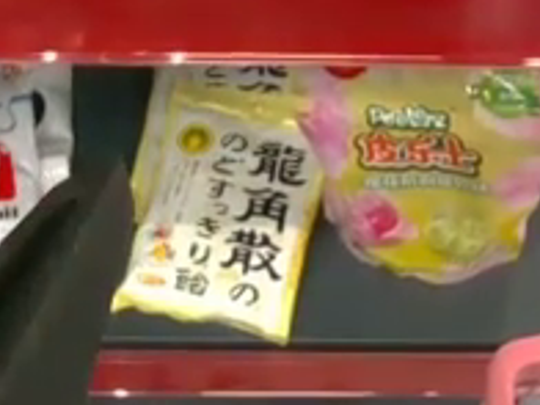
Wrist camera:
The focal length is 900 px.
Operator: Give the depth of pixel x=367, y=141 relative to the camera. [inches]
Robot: 22.1 in.
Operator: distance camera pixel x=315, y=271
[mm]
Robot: 665 mm.
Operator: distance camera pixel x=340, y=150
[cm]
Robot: 57.5 cm.
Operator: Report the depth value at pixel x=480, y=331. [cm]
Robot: 62.5 cm.
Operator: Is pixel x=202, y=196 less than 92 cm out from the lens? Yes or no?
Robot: Yes.
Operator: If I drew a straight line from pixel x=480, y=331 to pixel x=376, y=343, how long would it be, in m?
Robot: 0.074 m.
